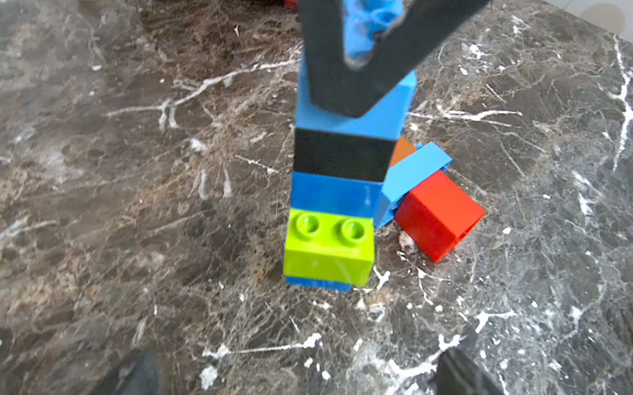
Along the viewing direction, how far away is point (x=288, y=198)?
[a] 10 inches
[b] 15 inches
[a]
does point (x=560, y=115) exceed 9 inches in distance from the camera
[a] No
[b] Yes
[b]
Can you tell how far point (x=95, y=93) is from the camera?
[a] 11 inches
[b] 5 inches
[a]
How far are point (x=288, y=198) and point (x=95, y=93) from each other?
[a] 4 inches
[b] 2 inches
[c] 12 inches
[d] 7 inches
[d]
